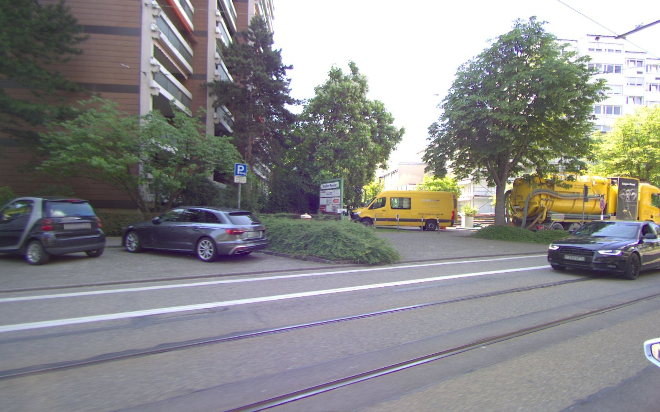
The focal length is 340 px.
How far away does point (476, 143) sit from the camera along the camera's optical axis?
18.0m

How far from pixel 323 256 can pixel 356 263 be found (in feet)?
3.13

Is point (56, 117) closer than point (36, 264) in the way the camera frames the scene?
No

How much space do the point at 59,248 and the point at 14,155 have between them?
499 inches

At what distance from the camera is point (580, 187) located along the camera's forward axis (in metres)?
19.7

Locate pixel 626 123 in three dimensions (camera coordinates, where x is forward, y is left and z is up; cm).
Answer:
(2753, -2394, 663)

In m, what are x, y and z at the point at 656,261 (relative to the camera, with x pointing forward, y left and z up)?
(9.73, -9.30, -1.45)

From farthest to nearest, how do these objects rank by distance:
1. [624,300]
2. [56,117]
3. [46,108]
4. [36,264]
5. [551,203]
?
[551,203]
[56,117]
[46,108]
[36,264]
[624,300]

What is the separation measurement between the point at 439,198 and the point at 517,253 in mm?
10106

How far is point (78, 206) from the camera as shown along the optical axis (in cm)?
849

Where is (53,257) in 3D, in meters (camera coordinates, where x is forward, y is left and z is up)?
(8.42, 6.93, -1.18)

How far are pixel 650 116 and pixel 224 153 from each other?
3144cm

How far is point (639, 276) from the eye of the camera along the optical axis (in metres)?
8.35

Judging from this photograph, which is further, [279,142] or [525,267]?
[279,142]

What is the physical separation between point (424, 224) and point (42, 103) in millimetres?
20995

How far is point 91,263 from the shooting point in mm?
8021

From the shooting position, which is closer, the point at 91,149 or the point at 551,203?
the point at 91,149

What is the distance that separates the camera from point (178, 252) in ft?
32.8

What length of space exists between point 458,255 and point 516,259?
1.76 metres

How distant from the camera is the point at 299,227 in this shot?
10986 mm

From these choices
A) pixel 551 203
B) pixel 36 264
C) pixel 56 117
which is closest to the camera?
pixel 36 264

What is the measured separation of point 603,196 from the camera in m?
20.6

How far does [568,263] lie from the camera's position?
31.8 ft
